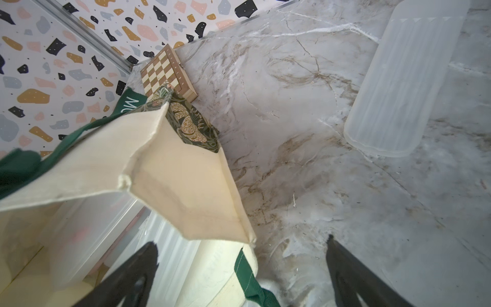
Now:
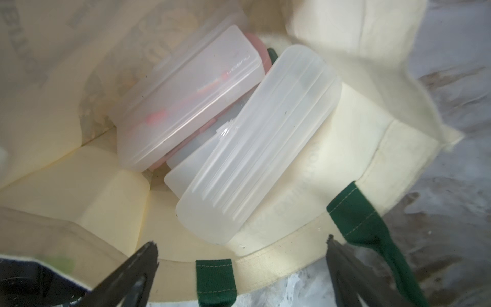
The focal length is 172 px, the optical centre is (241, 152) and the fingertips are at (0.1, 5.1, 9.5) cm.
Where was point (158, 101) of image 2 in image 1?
[80, 220]
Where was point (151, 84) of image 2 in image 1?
[72, 207]
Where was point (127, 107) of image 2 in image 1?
[54, 230]
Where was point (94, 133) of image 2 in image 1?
[26, 259]
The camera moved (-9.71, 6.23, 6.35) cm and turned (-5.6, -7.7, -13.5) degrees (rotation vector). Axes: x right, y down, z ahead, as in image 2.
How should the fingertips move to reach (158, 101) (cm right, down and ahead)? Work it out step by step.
Same point in image 1: (80, 220)
Lens distortion: small, but non-square pixels can throw off triangulation
Estimated depth ≈ 20.7 cm
Right of the camera ≈ -10.0 cm
Down from the camera ≈ -5.7 cm
From the fingertips = (right, down, depth) - fingertips = (-10.0, -5.7, 20.7) - (0.1, 5.1, 9.5) = (-10.1, -10.8, 11.2) cm
Is that point where the fingertips would close? no
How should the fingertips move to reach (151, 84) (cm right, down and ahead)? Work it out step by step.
Same point in image 1: (72, 207)
Lens distortion: small, but non-square pixels can throw off triangulation
Estimated depth ≈ 21.1 cm
Right of the camera ≈ -11.1 cm
Down from the camera ≈ -7.7 cm
From the fingertips = (right, down, depth) - fingertips = (-11.1, -7.7, 21.1) - (0.1, 5.1, 9.5) = (-11.2, -12.8, 11.6) cm
Is that point where the fingertips would close? no
